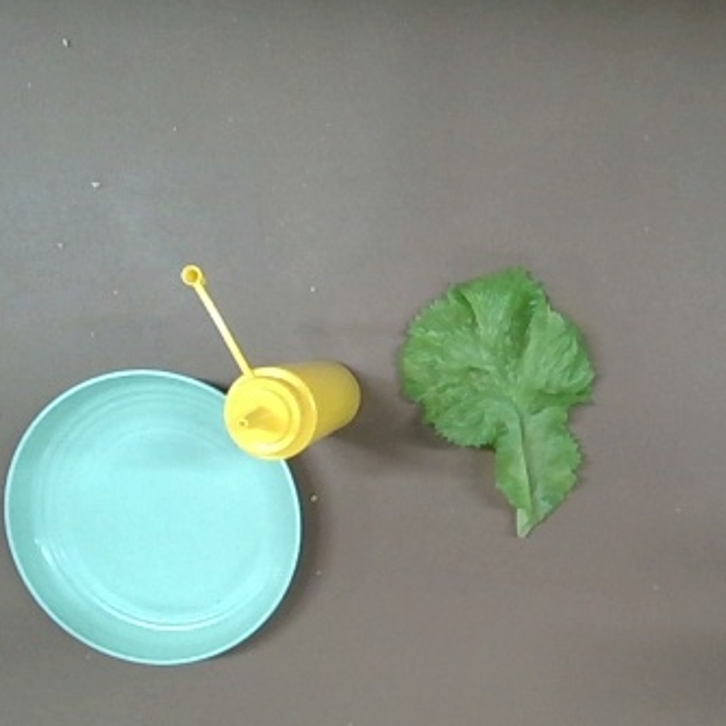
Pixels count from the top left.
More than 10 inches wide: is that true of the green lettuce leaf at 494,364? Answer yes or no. no
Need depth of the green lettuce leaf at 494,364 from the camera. 54.3 centimetres
